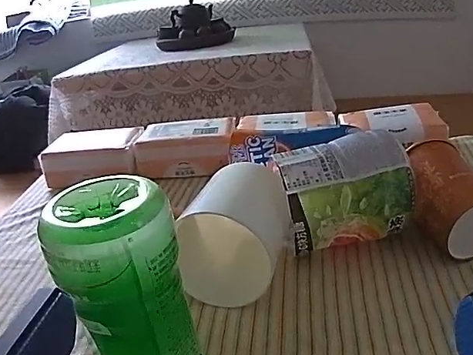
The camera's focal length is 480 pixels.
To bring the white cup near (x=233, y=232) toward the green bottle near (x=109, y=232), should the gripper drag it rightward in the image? no
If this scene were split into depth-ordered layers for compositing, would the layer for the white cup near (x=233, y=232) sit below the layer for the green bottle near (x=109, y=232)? yes
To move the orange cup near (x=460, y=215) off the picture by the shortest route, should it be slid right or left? right
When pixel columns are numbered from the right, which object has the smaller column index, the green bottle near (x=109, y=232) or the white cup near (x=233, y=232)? the white cup
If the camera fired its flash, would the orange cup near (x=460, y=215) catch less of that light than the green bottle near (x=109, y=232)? yes
